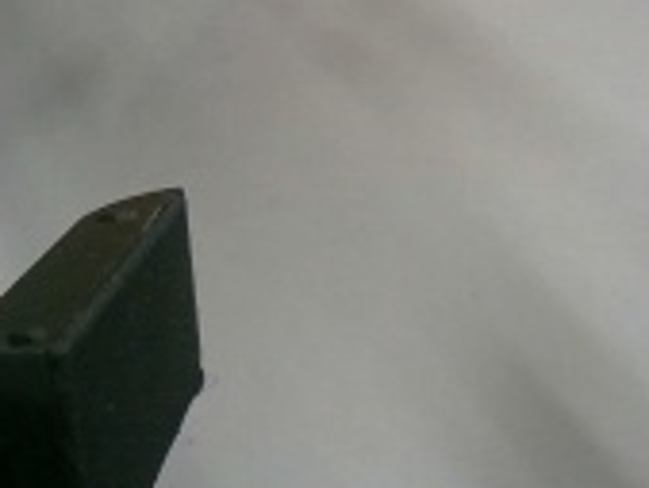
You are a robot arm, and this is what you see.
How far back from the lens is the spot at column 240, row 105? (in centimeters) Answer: Around 23 centimeters.
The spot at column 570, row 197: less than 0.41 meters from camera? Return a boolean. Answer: true
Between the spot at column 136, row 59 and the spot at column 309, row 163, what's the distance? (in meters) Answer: It comes to 0.08 meters.
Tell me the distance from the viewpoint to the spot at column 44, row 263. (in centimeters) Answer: Roughly 9 centimeters from the viewpoint.
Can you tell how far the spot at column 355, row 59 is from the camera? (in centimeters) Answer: Looks like 23 centimeters.
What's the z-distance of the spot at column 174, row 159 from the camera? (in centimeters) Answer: 22 centimeters or so.
